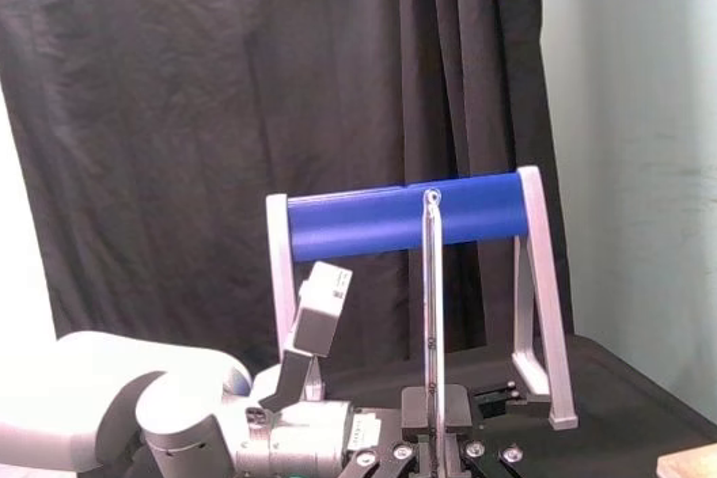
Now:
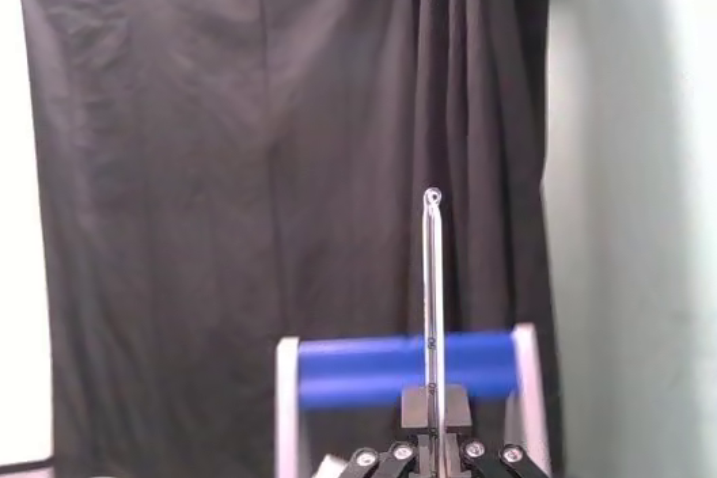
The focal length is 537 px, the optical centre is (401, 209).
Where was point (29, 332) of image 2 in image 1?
[20, 251]
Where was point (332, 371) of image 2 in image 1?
[325, 223]
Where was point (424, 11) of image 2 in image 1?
out of view
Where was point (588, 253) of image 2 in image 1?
[590, 126]
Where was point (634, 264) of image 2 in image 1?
[639, 127]
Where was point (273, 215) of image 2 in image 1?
[257, 110]
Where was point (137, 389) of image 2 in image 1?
[138, 299]
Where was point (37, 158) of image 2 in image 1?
out of view
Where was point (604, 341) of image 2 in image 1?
[609, 215]
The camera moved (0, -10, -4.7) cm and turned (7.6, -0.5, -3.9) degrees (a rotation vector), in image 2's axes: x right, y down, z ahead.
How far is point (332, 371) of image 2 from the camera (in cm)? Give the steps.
Match in image 1: (325, 223)
Lens distortion: small
Corrected for the turn = (325, 223) rotated by (-7.6, 0.5, 3.9) degrees = (326, 290)
Disparity in y = 290 - 371 = -81 px
Pixels from centre = 290 - 209 = 81 px
Depth = (focal length * move down - pixels from centre * move ahead) / disparity = (537 * (-10) - 81 * (-4.7)) / (-81) = (-5370 - (-380.7)) / (-81) = -4989.3 / (-81) = 61.6 cm
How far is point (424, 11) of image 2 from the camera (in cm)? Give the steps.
Match in image 1: out of view, so can't triangulate
Depth: about 117.4 cm
